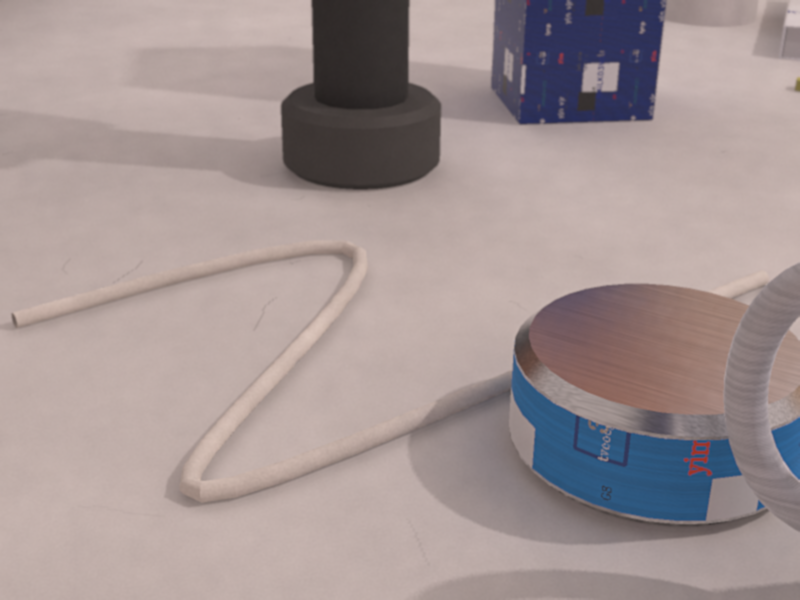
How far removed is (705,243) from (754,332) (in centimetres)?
22.8

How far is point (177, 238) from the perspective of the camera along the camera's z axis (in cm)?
46.4

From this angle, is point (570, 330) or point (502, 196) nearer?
point (570, 330)

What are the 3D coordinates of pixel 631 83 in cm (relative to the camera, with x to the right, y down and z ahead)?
(12.8, -11.9, 60.8)

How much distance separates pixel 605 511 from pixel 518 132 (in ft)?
1.11

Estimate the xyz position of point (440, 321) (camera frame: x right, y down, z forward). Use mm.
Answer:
(15, 8, 398)

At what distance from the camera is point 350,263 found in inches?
17.43

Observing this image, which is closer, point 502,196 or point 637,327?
point 637,327

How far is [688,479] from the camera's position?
0.28 metres

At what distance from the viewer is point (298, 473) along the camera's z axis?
30.9 centimetres

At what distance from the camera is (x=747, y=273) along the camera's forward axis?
1.435ft

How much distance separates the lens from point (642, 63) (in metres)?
0.60

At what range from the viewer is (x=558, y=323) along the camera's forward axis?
32.1cm

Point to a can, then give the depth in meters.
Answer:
[642,403], 0.282 meters

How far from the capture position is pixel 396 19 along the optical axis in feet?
1.65

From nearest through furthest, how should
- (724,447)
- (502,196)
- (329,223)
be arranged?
(724,447) → (329,223) → (502,196)

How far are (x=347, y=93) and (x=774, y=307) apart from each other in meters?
0.31

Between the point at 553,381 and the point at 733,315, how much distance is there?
0.07 m
